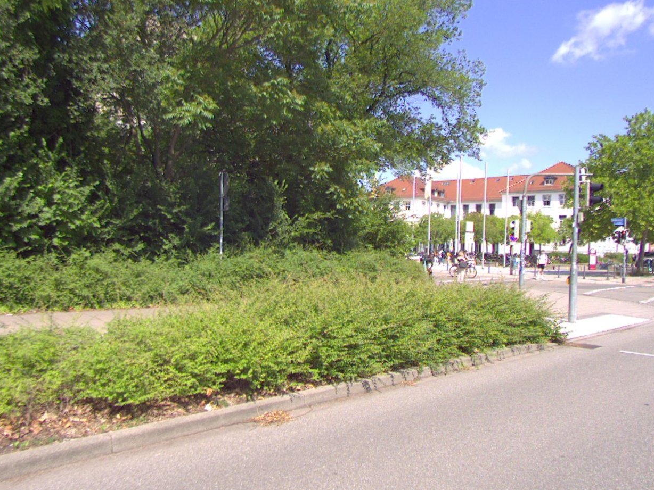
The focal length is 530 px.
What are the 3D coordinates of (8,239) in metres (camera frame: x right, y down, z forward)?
(-6.31, -0.10, 9.87)

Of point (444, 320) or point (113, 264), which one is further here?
point (113, 264)

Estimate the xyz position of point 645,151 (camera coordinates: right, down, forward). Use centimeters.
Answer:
(2249, -638, 4051)

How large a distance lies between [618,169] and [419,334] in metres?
42.6

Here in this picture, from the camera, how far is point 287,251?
14707mm

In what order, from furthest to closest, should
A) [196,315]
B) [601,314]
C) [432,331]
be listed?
[601,314]
[432,331]
[196,315]

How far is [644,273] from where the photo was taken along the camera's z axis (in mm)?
42132

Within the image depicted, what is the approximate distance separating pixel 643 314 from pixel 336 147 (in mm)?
9439

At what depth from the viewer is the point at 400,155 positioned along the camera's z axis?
2363 centimetres

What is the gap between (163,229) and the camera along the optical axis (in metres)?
13.1

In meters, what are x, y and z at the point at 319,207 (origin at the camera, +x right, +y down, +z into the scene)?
(-0.28, -1.14, 16.84)

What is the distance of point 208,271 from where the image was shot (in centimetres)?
1223

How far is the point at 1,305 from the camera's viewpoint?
8.85m

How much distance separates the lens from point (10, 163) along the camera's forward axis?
11379mm

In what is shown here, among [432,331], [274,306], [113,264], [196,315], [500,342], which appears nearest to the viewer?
[196,315]

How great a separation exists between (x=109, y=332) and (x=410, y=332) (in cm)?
351

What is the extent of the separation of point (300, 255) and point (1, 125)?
26.3ft

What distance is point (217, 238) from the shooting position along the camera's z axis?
13.6 meters

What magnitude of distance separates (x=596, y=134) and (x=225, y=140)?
34.9m

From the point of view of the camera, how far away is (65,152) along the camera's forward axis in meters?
12.5

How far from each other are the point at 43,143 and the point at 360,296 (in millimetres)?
9572

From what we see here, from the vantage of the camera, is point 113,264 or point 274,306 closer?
point 274,306

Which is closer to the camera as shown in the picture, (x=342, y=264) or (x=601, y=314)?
(x=601, y=314)
